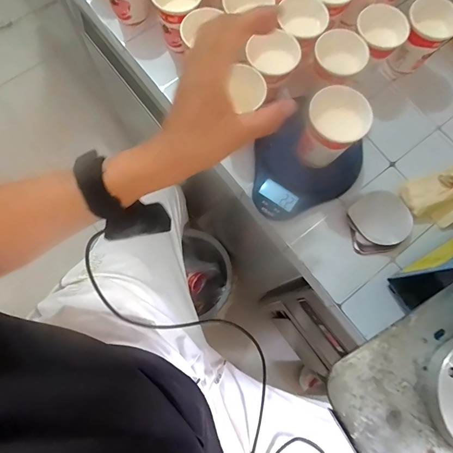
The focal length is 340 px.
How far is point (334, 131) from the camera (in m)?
0.370
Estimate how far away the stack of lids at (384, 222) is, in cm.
45.3
